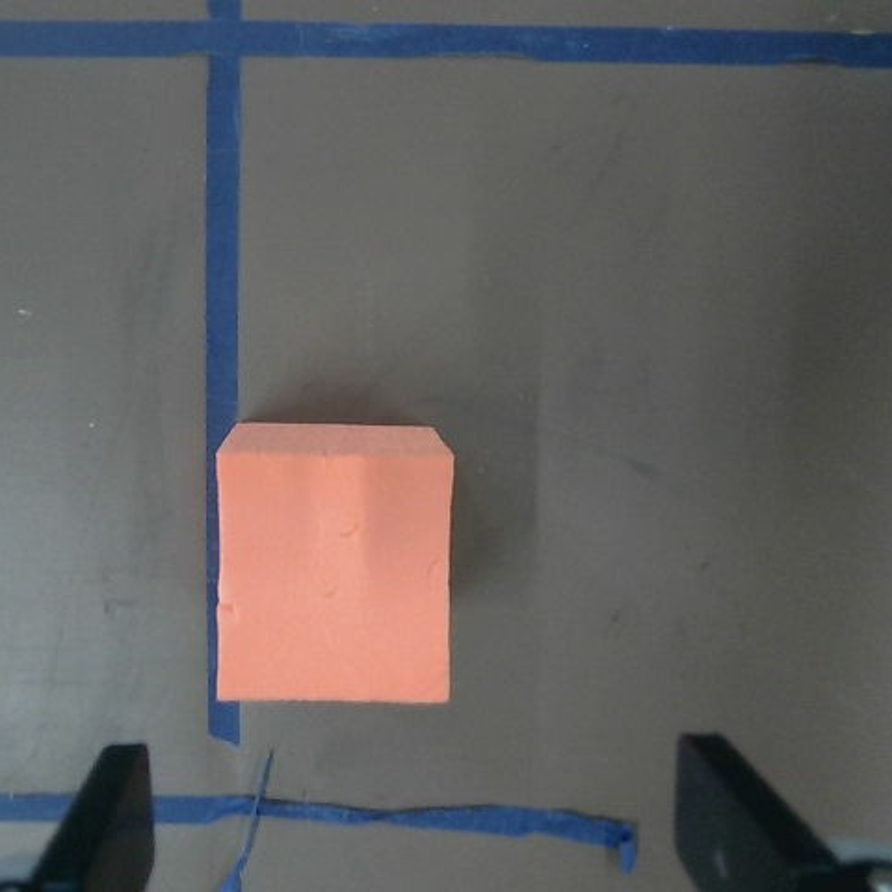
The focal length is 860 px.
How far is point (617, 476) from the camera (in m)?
0.266
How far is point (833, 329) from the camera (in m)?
0.260
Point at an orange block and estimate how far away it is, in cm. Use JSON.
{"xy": [333, 510], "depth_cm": 20.8}
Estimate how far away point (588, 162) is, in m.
0.253
